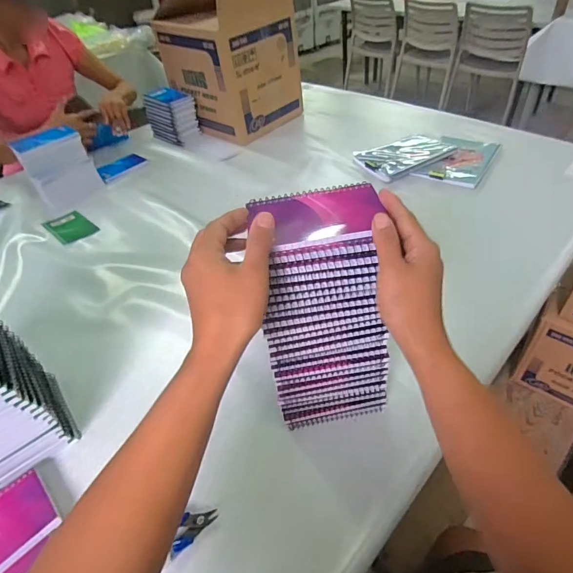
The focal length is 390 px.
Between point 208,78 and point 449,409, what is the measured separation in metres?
1.050

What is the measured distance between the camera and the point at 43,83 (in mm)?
1213

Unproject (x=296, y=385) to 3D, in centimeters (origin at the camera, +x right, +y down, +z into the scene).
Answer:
(1.2, 11.2, 45.0)

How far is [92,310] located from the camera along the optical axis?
28.39 inches

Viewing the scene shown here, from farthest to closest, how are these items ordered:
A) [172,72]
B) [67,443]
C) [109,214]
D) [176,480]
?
[172,72]
[109,214]
[67,443]
[176,480]

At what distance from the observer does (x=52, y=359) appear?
62.4 centimetres

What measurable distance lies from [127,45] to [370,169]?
190.4cm

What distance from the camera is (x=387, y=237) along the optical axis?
1.037 feet

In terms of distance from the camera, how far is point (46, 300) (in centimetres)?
73.2

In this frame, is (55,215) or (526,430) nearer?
(55,215)

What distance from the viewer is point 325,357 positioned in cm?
42.8

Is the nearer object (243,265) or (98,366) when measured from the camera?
(243,265)

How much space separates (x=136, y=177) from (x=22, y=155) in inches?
9.29

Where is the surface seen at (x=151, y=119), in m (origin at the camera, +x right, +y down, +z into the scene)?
(-0.401, -0.499, 1.173)

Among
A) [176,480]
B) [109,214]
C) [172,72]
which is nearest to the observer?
[176,480]

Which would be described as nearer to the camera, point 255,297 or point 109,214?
point 255,297

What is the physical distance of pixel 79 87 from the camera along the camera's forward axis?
1.307m

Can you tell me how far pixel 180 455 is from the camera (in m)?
0.279

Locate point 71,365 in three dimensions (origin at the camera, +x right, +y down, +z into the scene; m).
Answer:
(-0.324, 0.118, 0.621)

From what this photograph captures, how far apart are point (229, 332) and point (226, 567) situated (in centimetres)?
28.0

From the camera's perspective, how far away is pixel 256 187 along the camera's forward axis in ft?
3.092

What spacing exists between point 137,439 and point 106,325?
46.6 cm

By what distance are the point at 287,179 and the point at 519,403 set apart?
91.5cm
